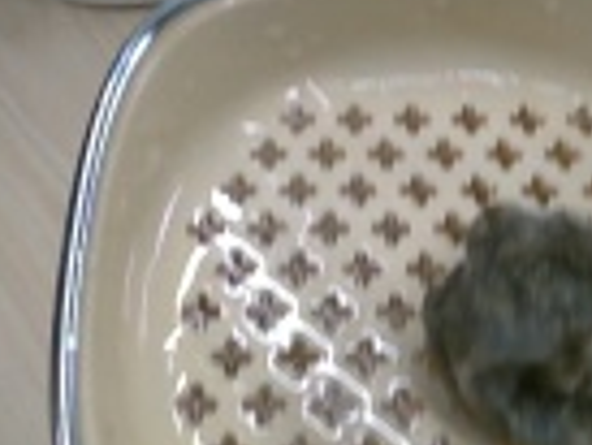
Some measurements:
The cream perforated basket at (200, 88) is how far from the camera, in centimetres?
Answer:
19.4 centimetres
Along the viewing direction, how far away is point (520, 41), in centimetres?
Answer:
20.8 centimetres
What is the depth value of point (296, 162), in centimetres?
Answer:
20.0 centimetres
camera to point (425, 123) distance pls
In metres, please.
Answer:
0.206 metres
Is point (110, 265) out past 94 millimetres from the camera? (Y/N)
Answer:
Y
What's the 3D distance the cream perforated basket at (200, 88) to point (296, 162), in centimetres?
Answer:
2.6 centimetres
